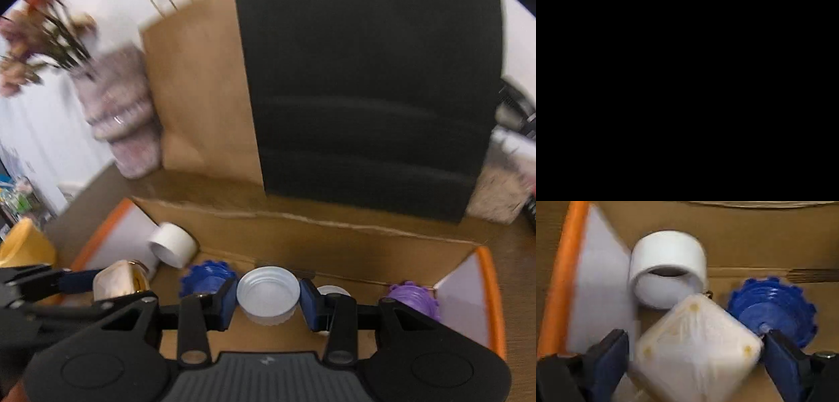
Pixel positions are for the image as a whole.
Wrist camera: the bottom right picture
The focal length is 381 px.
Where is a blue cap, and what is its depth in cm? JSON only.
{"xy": [774, 315], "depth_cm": 21.3}
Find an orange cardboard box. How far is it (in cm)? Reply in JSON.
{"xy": [562, 282], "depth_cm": 15.2}
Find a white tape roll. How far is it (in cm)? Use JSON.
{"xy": [666, 273], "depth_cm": 21.4}
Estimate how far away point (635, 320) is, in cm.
21.3
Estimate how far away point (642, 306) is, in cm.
22.5
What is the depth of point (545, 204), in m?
0.292
